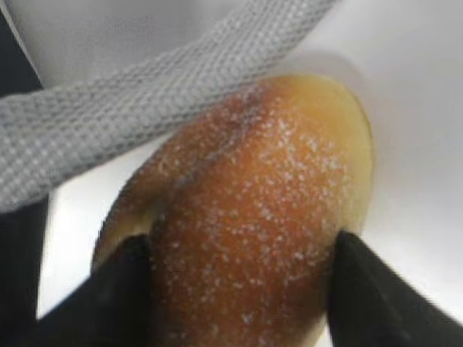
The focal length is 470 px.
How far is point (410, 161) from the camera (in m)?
0.139
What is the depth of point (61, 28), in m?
0.214
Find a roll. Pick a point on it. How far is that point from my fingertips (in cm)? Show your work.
Where the fingertips would meet: pixel (239, 266), depth ≈ 12.1 cm
Roll: pixel (251, 272), depth ≈ 10.0 cm
Ahead = object depth − fingertip depth = 10.0 − 12.1 = -2.1 cm
Right of the fingertips ≈ 0.3 cm
Down from the fingertips ≈ -0.3 cm
Total distance = √(ahead² + right² + down²) = √((-2.1)² + 0.3² + (-0.3)²) = 2.1 cm
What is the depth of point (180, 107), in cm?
12.9
